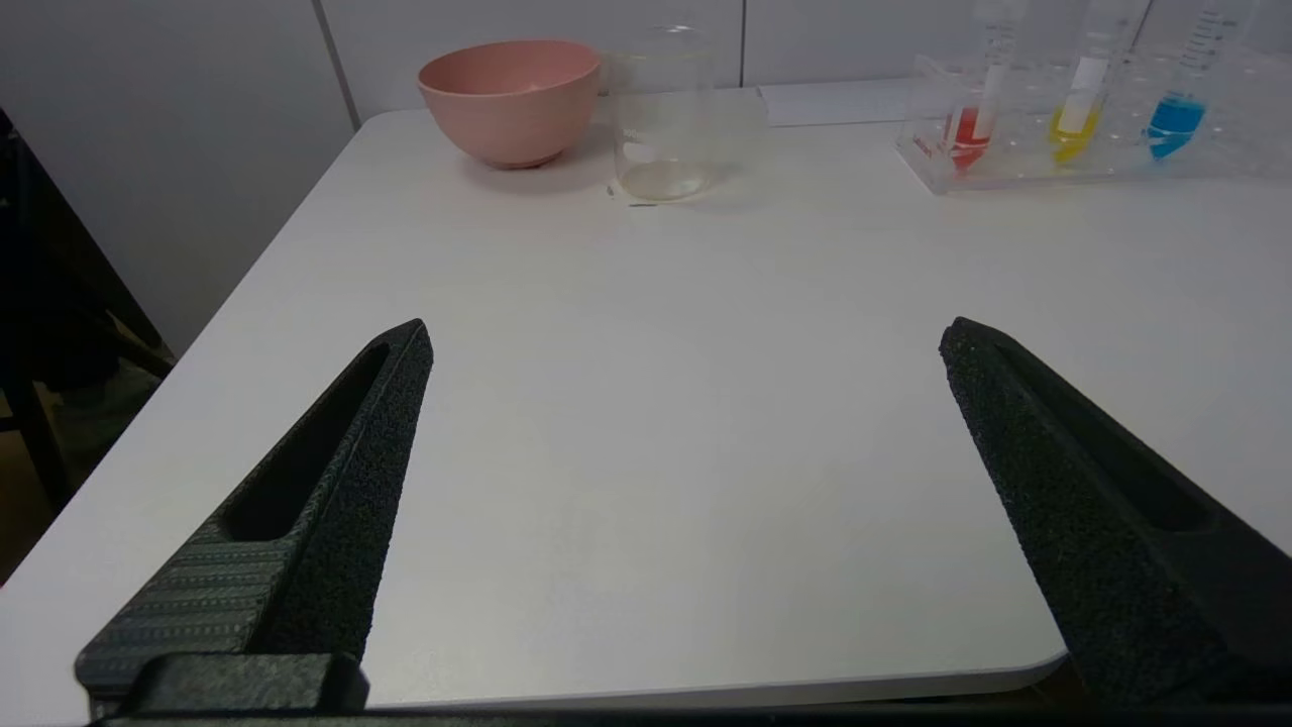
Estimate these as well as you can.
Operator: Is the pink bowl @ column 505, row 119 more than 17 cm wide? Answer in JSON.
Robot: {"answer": false}
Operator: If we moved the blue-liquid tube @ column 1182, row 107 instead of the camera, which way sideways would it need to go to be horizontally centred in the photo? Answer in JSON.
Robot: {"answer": "left"}
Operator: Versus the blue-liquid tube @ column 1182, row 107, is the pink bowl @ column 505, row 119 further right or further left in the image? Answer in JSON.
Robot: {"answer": "left"}
